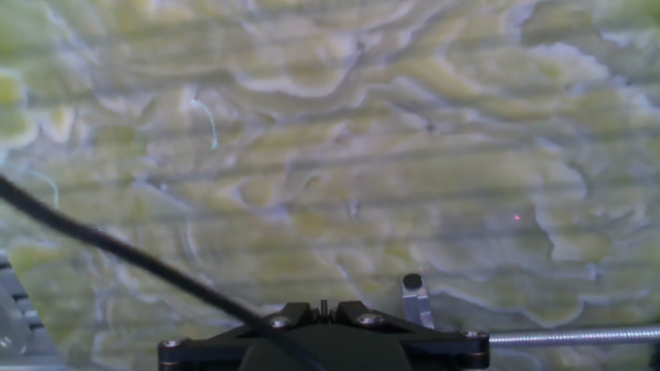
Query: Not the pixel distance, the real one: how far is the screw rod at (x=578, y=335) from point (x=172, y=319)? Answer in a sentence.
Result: As the crow flies, the screw rod at (x=578, y=335) to point (x=172, y=319) is 384 millimeters.
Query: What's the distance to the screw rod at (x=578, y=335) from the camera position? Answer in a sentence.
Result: Looking through the camera, the screw rod at (x=578, y=335) is about 418 millimeters away.
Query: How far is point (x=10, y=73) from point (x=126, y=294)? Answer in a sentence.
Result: The Euclidean distance from point (x=10, y=73) to point (x=126, y=294) measures 223 millimeters.
